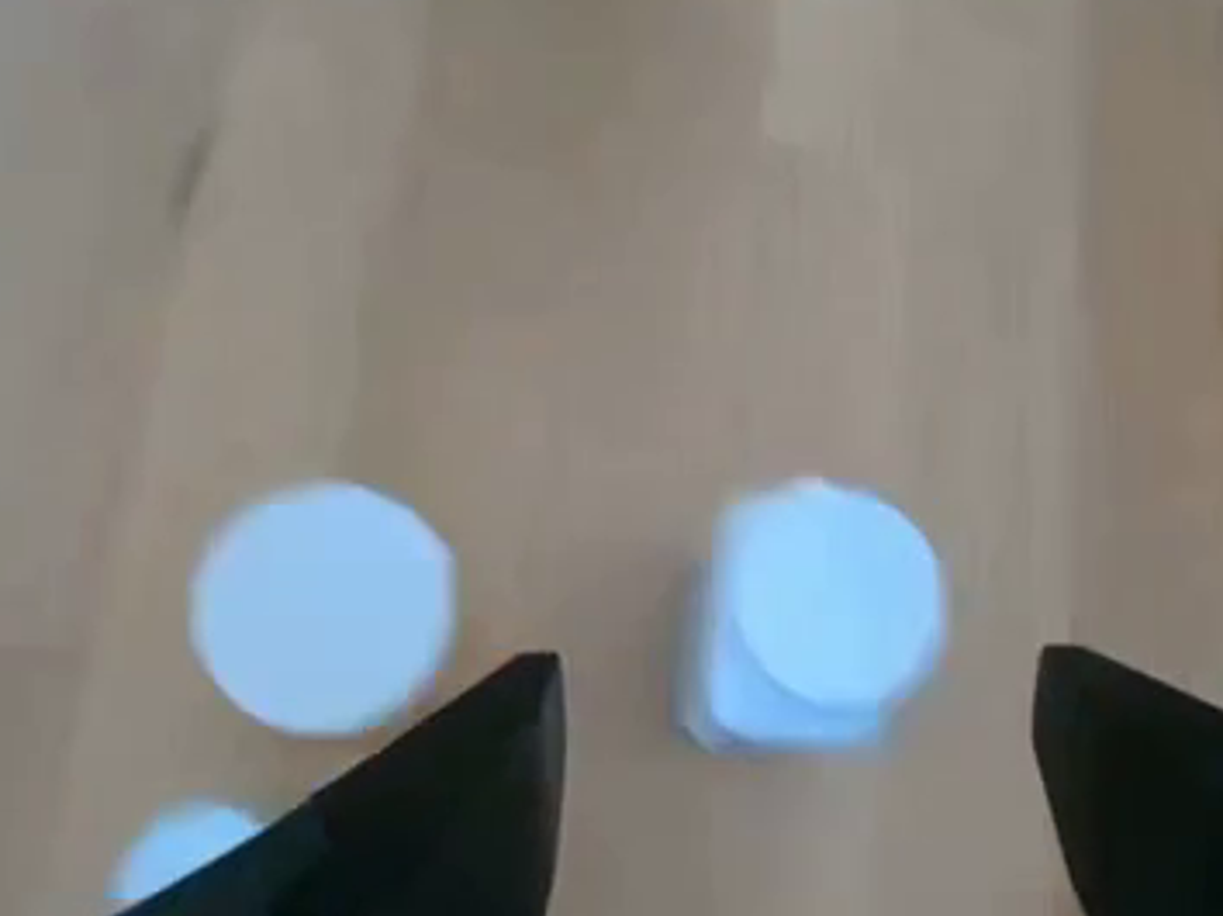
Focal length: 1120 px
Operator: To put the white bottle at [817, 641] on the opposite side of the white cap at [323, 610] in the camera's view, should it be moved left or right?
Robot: left
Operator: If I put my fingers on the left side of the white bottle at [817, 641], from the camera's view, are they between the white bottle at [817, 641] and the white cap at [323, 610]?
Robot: yes
